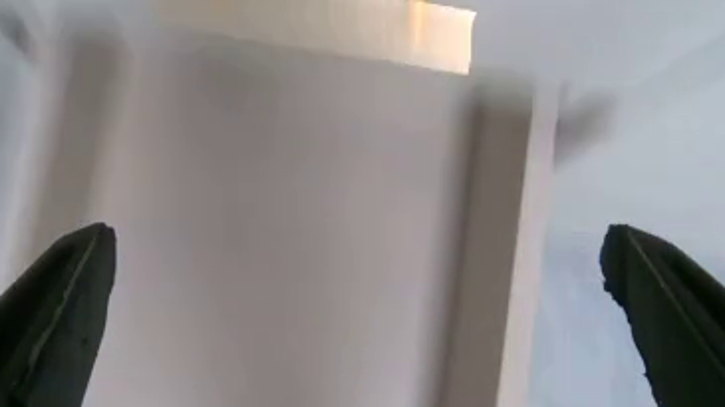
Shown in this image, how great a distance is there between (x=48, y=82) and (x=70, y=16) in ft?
0.18

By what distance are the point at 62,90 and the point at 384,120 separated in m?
0.28

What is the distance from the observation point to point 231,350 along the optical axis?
1.782ft

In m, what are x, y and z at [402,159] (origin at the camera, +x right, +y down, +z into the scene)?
(0.035, -0.038, 0.590)

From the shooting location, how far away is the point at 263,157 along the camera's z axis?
57.0 centimetres

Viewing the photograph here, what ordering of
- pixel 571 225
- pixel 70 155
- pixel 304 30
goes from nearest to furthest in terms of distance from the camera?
pixel 304 30
pixel 70 155
pixel 571 225

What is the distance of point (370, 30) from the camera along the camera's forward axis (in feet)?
1.08

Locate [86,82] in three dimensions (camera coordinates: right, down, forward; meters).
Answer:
(-0.197, -0.086, 0.460)

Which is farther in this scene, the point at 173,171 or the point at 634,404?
the point at 634,404

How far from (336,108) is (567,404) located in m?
0.60

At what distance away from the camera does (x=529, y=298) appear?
45.8 cm

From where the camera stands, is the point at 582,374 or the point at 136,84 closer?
the point at 136,84

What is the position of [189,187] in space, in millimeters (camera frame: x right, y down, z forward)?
(-148, -14, 555)

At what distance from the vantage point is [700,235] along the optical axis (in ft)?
2.62

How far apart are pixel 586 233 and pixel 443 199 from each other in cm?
35.2

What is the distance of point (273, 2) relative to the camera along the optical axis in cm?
32.4

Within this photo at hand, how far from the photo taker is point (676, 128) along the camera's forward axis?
45.6cm

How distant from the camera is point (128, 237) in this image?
21.16 inches

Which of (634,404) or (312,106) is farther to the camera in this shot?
(634,404)

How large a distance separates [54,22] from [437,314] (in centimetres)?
37.7

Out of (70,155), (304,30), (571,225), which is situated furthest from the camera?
(571,225)

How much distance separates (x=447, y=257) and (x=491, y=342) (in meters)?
0.13

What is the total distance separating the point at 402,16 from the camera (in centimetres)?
32.7
